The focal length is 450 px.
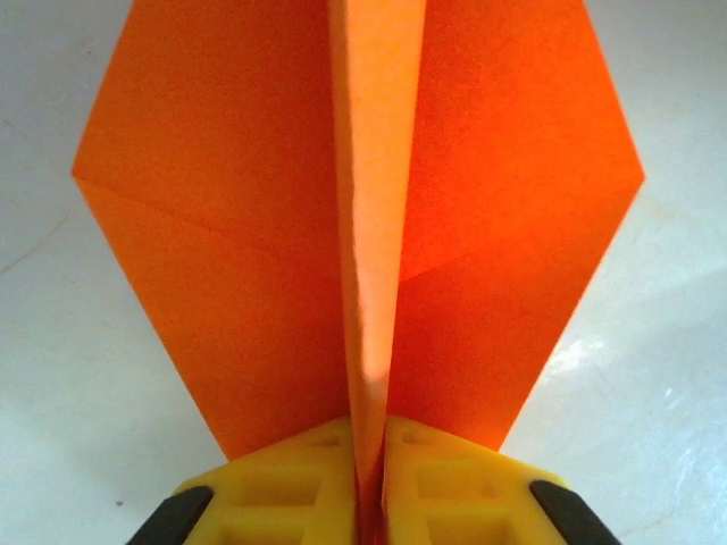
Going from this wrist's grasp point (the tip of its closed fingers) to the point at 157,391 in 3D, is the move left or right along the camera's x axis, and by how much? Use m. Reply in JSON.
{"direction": "left", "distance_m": 0.046}

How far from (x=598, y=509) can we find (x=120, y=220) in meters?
0.129

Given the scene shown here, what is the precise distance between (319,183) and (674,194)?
0.257 feet

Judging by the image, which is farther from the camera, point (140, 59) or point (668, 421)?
point (668, 421)

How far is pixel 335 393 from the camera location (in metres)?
0.098

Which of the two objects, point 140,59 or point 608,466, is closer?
point 140,59

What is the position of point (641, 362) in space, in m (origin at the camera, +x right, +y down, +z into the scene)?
(0.065, 0.021, 0.105)

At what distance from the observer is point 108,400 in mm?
96

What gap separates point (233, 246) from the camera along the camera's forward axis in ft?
0.302

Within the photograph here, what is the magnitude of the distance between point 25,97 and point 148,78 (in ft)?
0.077

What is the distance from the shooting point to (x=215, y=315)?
0.309 ft

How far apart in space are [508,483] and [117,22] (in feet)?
0.345

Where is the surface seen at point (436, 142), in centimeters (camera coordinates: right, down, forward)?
(1.5, -2.7, 9.3)

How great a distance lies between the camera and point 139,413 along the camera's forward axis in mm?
97

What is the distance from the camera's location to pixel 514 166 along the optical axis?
9.5cm

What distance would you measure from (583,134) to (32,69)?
111 mm

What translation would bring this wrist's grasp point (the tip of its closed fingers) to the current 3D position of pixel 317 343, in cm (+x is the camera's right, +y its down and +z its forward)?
(-1.2, -1.9, 0.3)

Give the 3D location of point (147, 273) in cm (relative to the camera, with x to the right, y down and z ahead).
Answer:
(-4.5, 0.0, 9.1)

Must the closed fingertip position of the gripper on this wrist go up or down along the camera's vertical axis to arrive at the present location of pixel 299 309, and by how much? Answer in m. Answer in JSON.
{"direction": "up", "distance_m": 0.027}

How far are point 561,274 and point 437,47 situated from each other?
0.181 ft

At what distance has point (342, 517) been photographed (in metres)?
0.059

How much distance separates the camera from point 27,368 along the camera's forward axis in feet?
0.306

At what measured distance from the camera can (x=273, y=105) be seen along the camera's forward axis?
8.8cm

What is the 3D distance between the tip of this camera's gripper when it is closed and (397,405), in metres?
0.009

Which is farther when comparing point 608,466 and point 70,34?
point 608,466
